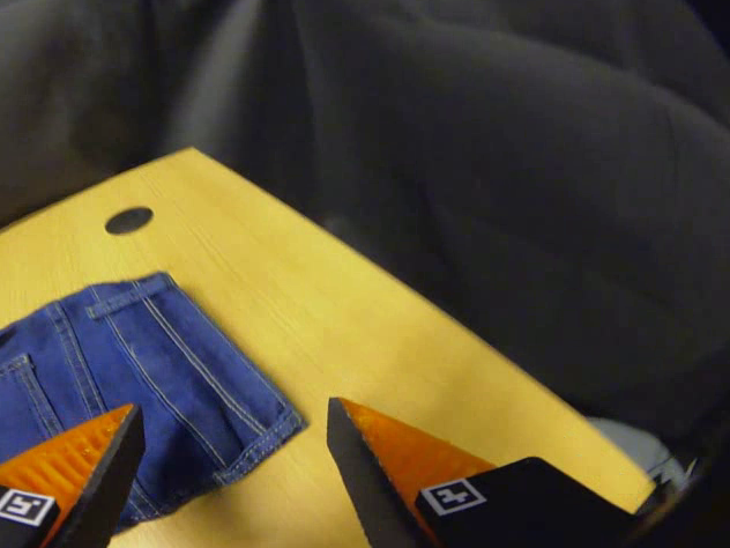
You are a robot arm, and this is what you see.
How far does the table near x=323, y=291 lie from the point of view of this shot? Roughly is fine. Reply in plain English.
Close to 25 centimeters.
